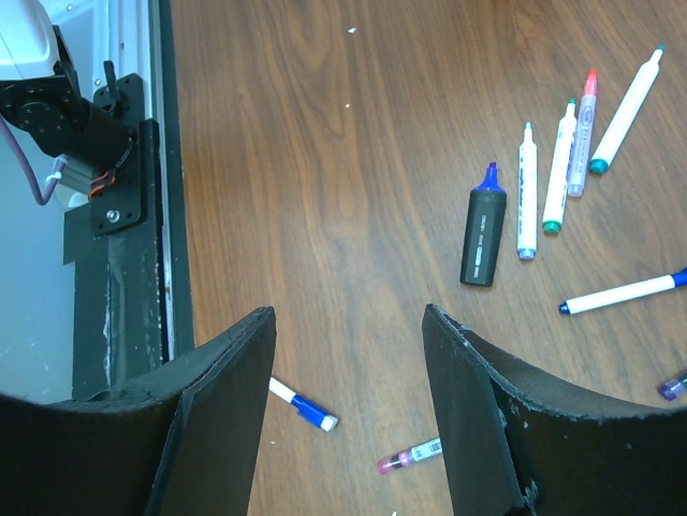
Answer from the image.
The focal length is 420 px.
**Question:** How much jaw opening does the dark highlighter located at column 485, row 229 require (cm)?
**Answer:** roughly 2.7 cm

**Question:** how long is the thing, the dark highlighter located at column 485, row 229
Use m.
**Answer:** 0.100 m, roughly.

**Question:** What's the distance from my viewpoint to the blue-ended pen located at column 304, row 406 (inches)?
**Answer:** 13.2 in.

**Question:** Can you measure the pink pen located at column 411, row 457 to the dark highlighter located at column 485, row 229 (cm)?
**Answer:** ~17.6 cm

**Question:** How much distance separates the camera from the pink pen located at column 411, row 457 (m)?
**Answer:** Maybe 0.304 m.

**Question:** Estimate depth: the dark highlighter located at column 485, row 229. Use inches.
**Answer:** Depth: 12.6 in.

